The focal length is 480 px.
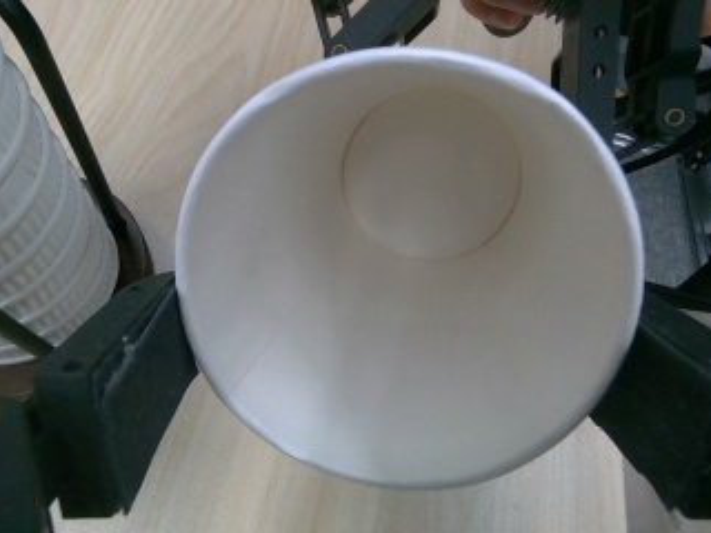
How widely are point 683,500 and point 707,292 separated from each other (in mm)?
526

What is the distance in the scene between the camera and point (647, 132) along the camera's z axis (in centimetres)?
14.1

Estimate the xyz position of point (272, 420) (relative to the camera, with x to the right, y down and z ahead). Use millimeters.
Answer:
(-15, 28, 87)

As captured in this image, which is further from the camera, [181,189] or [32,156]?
[181,189]

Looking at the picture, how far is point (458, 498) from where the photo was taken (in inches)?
7.99

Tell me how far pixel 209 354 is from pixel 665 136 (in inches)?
5.31

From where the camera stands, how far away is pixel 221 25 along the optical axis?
12.06 inches

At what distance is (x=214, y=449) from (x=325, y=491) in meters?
0.048

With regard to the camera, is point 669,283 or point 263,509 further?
point 669,283

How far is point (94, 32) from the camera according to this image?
11.22 inches

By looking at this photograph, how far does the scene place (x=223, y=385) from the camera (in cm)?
8.4

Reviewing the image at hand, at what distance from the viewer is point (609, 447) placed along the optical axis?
22.5 cm

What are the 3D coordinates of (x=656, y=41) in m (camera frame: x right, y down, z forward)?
(0.081, -0.061, 0.135)

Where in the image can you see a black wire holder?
(61, 109)

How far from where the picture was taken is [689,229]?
1.226 m

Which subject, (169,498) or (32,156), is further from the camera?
(169,498)

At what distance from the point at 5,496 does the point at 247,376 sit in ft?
0.147

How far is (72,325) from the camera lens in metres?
0.183
